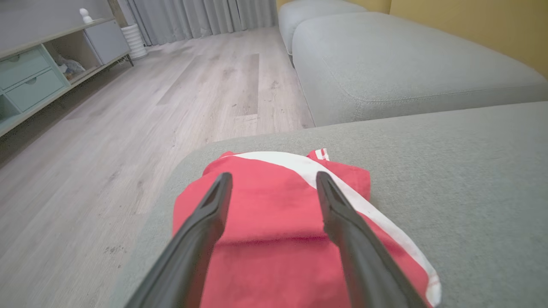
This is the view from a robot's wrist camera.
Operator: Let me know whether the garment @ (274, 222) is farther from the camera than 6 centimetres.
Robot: yes
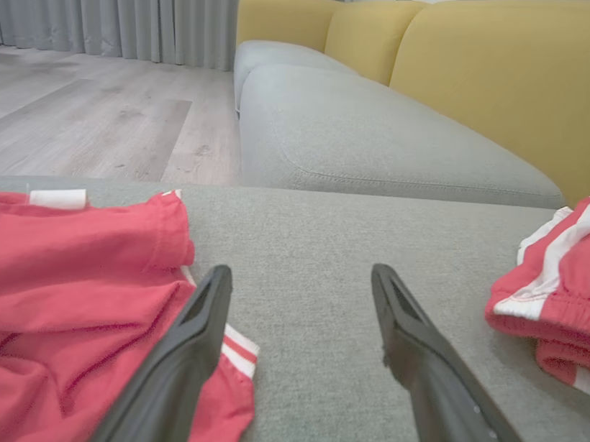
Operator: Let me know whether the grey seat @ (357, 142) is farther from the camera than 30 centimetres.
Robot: yes
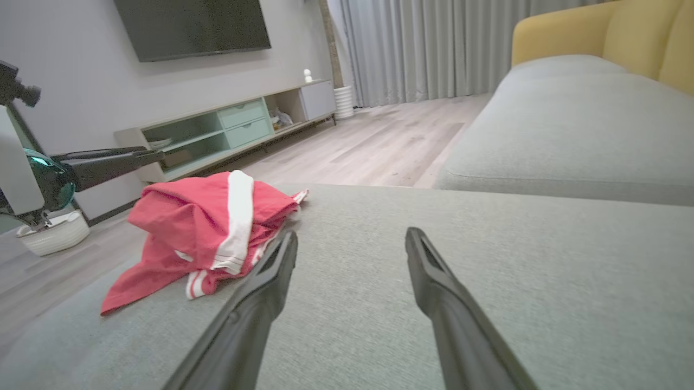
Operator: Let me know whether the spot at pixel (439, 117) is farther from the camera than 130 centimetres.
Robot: yes
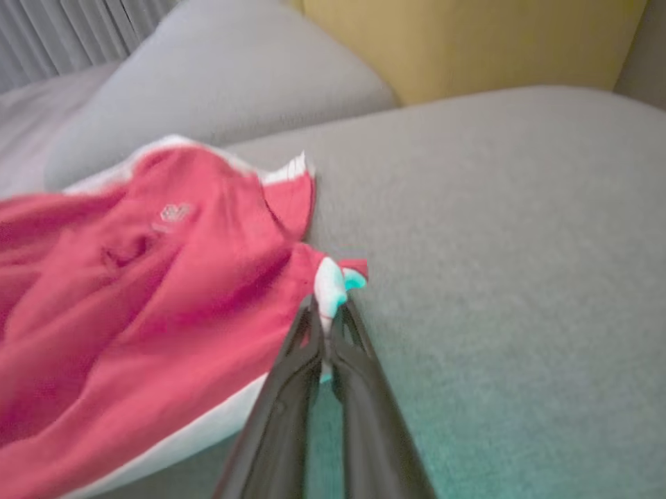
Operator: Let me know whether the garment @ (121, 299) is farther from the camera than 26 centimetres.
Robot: no
